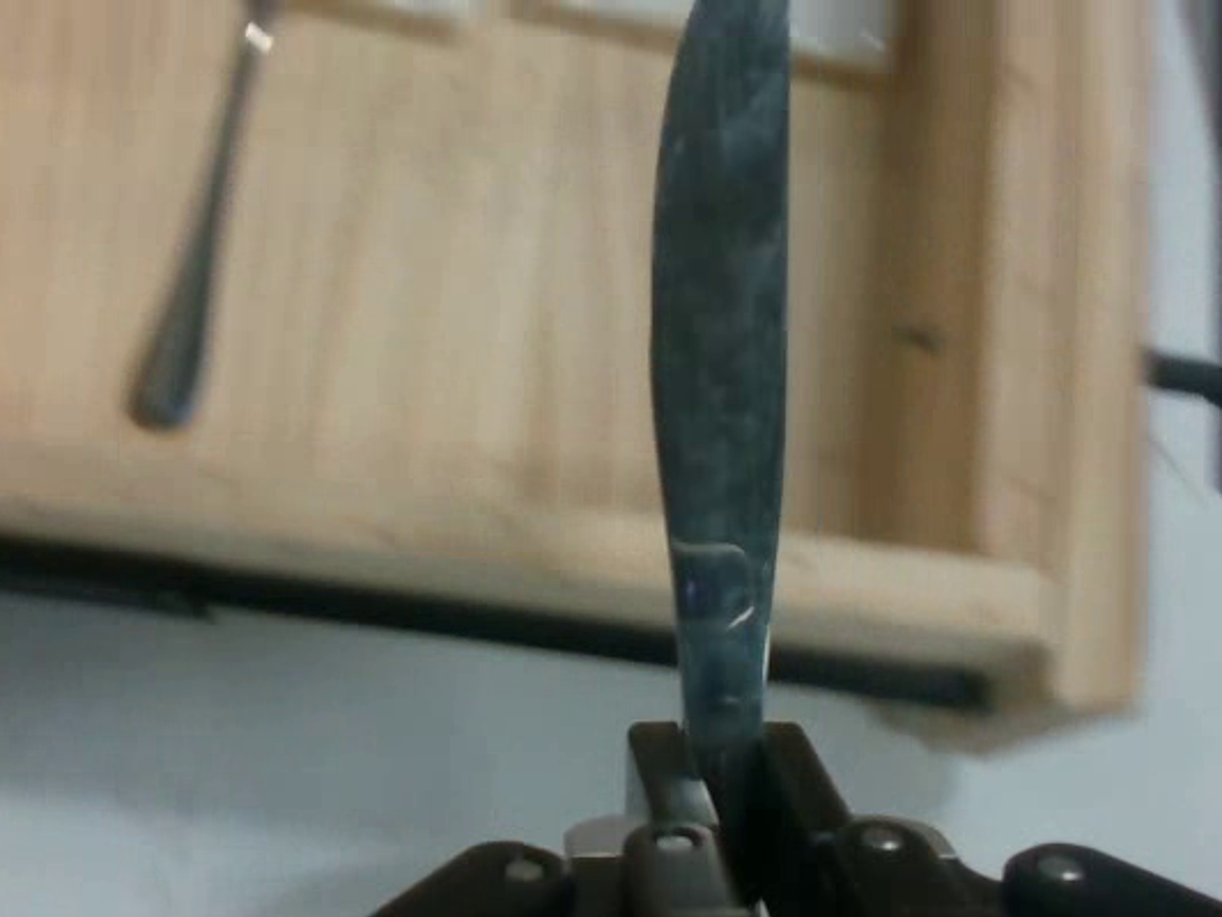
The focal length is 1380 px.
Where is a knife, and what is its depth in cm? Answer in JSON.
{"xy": [720, 389], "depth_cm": 16.4}
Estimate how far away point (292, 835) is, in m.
0.376
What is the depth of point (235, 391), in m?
0.411
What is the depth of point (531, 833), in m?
0.372
